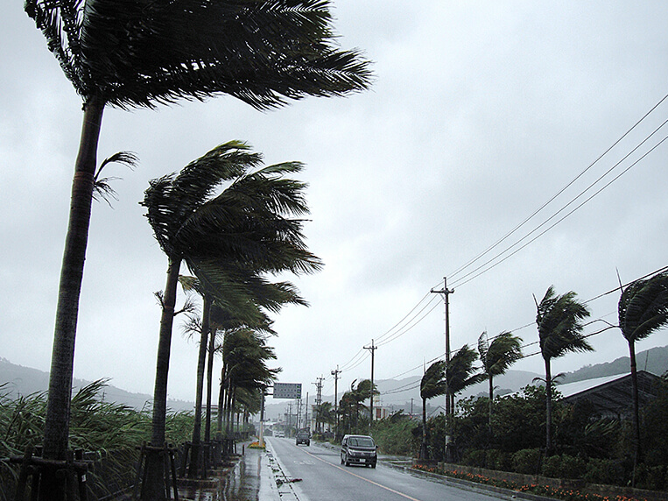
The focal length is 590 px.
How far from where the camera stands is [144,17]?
5636 millimetres

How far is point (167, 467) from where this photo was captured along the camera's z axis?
35.9ft

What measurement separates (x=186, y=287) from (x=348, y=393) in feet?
201

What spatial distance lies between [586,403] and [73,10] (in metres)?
23.4

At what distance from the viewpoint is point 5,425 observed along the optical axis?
7799 mm

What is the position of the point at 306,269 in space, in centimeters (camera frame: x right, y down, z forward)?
(-55, 38, 1206)

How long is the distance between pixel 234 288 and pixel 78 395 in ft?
10.9

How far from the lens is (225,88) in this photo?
22.0ft

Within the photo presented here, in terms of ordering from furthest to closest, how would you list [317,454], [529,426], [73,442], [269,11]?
[317,454]
[529,426]
[73,442]
[269,11]

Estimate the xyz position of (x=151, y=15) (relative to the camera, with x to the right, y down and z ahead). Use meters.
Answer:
(-1.74, -2.25, 5.66)

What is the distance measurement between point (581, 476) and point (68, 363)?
17.6 metres

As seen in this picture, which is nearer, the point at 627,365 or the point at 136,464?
the point at 136,464

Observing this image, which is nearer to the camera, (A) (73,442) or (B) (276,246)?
(A) (73,442)

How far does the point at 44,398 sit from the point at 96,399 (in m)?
1.60

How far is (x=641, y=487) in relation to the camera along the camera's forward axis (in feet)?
53.0

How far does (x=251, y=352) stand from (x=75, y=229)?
22.1 m

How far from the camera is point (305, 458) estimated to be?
4004 cm

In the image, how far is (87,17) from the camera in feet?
18.8

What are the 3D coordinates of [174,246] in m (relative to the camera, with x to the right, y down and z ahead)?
(-2.82, -0.07, 10.46)

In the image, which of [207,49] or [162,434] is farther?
[162,434]

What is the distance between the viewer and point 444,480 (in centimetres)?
2612

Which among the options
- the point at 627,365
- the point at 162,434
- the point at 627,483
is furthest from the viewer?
the point at 627,365

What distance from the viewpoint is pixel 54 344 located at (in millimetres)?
6182
